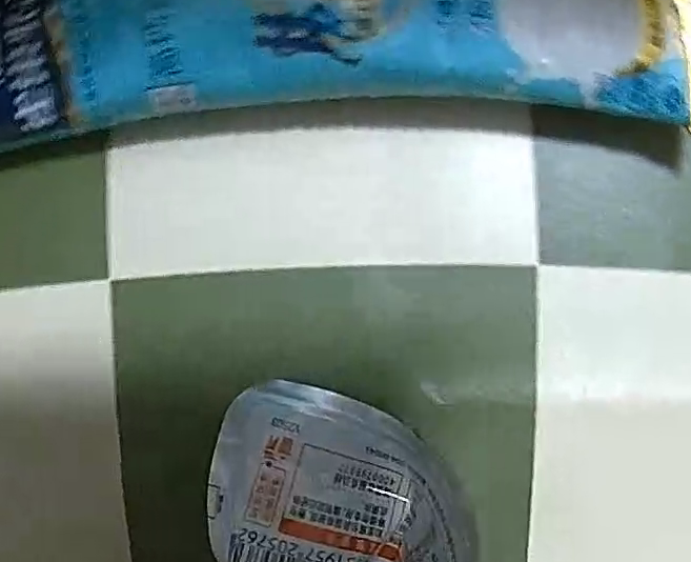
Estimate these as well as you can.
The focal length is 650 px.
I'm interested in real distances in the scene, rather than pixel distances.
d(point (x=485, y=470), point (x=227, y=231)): 6.5 centimeters
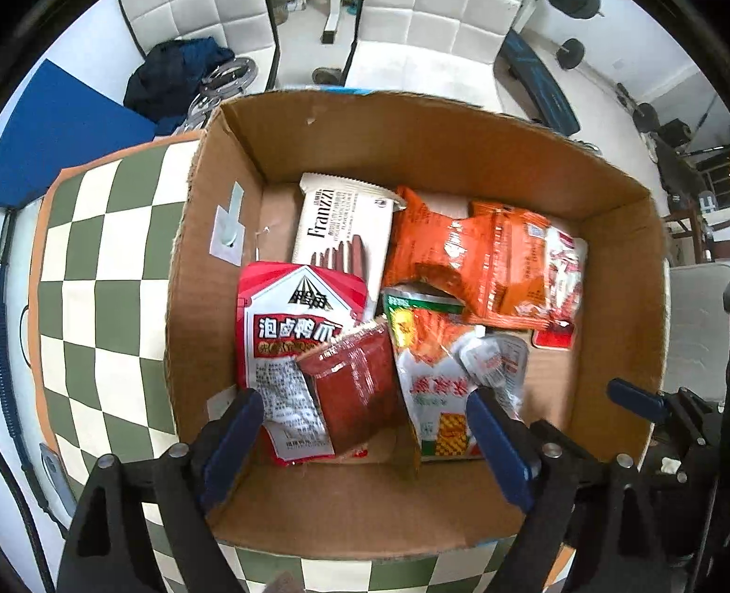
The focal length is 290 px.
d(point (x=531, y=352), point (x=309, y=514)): 22.6 centimeters
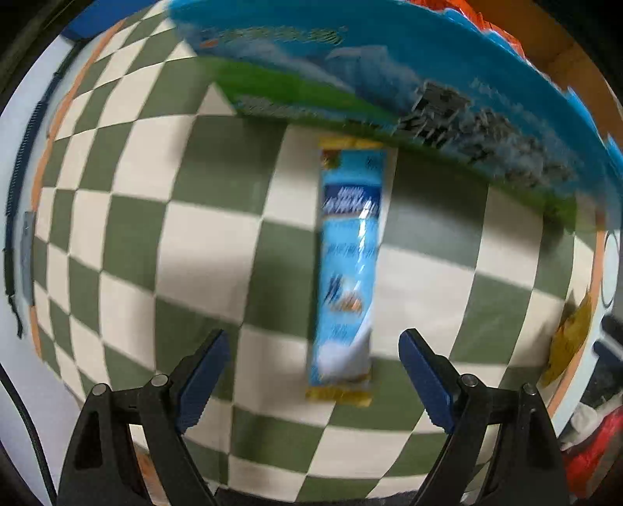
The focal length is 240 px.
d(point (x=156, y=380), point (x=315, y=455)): 15.9 centimeters
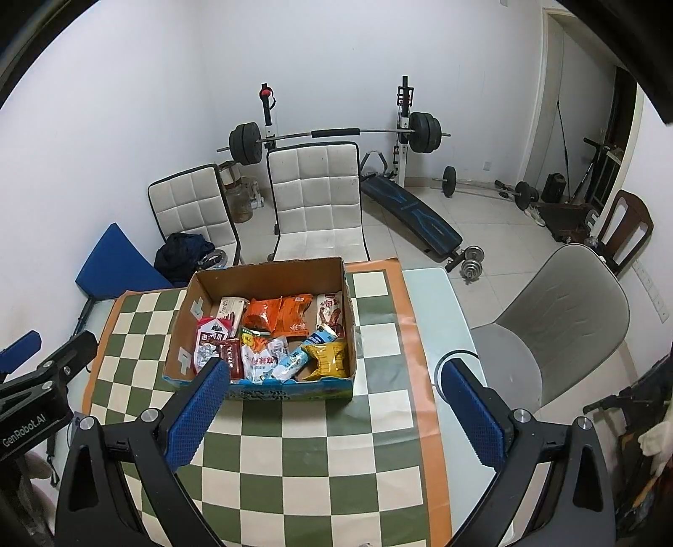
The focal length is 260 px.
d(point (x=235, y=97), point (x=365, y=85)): 102.6 centimeters
